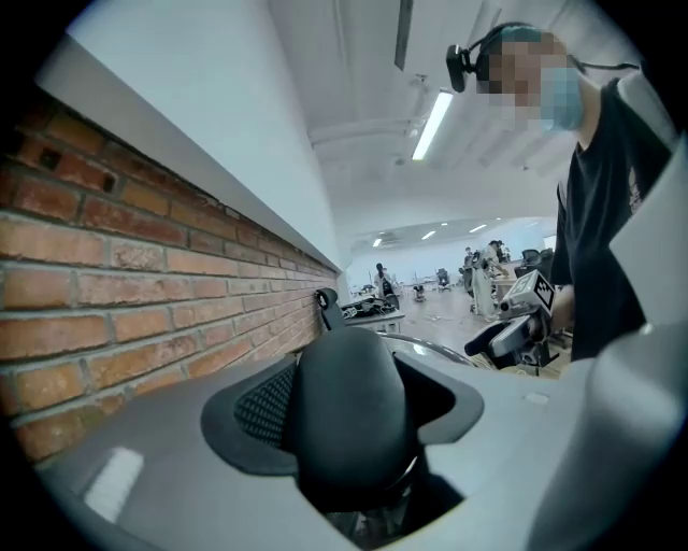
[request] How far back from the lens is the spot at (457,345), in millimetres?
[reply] 2059 millimetres
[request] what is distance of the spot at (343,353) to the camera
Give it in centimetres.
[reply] 9.9 centimetres
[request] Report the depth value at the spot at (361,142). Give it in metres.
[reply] 1.918 metres
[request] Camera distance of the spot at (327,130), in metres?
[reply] 1.399 metres
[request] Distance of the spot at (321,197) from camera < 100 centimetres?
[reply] No
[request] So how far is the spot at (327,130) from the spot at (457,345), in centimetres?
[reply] 331.8 centimetres
